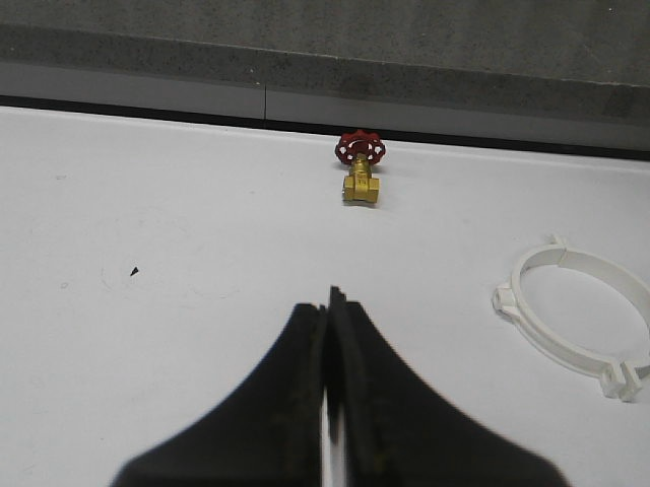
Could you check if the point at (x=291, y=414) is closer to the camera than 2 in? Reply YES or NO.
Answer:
NO
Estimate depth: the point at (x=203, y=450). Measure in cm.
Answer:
6.2 cm
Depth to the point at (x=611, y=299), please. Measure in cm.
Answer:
43.1 cm
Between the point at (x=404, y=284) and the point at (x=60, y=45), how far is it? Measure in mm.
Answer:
421 mm
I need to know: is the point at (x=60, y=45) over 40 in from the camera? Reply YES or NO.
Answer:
NO
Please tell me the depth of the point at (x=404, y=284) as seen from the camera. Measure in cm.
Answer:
42.2 cm
